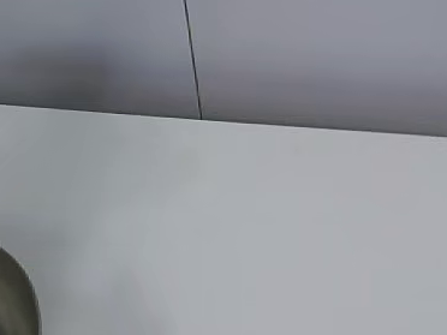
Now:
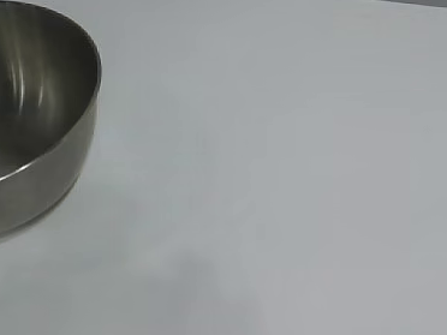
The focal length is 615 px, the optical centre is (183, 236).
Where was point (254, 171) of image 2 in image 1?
out of view
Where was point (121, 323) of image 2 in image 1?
out of view
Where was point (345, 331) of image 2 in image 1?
out of view
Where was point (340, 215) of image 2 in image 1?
out of view
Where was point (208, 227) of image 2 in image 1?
out of view
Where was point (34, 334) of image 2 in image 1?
out of view
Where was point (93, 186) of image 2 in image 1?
out of view
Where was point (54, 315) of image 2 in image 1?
out of view
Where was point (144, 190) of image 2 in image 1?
out of view
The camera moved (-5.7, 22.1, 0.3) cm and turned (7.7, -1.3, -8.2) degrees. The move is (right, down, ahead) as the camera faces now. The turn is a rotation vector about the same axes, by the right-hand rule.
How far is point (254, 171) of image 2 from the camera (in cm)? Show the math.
Match in image 1: out of view, so can't triangulate
Estimated depth ≈ 48.4 cm
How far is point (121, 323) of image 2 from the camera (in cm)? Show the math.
Match in image 1: out of view, so can't triangulate
Estimated depth ≈ 39.3 cm
